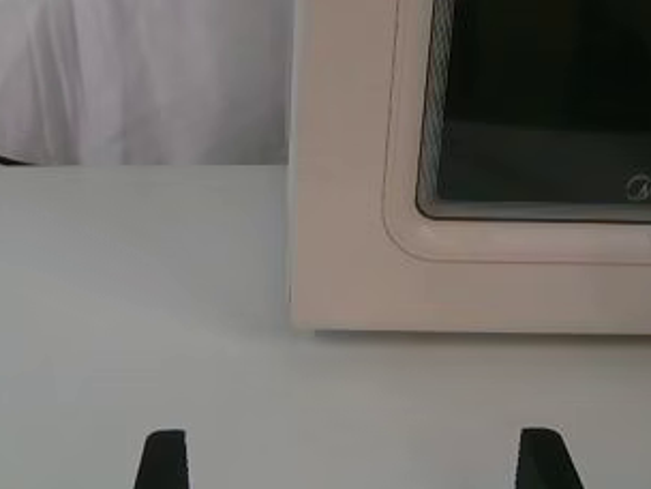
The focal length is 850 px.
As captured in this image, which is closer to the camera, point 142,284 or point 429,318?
point 429,318

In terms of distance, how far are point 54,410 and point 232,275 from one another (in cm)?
13.8

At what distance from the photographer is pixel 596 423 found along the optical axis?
372 mm

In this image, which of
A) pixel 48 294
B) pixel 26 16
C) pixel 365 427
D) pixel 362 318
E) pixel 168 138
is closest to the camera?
pixel 365 427

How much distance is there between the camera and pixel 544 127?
0.370 m

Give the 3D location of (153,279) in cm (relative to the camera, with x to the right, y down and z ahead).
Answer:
(-9.5, 1.9, 47.1)

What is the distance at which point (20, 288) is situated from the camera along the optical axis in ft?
1.497

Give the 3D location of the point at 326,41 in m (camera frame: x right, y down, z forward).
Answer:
(0.000, -0.082, 0.340)

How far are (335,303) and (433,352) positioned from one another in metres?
0.055

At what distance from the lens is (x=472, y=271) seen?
1.297 feet

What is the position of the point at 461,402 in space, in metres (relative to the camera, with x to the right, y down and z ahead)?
(0.059, 0.068, 0.383)

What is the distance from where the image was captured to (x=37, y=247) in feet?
1.643

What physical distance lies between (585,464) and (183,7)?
1.468ft

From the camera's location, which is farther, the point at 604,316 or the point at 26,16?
the point at 26,16

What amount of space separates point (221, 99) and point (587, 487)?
435 millimetres

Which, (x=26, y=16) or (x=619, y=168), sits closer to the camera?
(x=619, y=168)

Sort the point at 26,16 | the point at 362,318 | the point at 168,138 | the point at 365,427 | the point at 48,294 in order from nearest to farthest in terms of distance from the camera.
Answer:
the point at 365,427 < the point at 362,318 < the point at 48,294 < the point at 26,16 < the point at 168,138

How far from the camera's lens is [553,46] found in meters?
0.352

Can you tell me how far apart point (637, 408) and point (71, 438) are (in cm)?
24.2

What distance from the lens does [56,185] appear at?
1.906ft

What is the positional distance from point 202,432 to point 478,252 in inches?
5.71

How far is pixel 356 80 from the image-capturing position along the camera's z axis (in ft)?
1.144

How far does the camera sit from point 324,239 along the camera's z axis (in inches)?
15.10
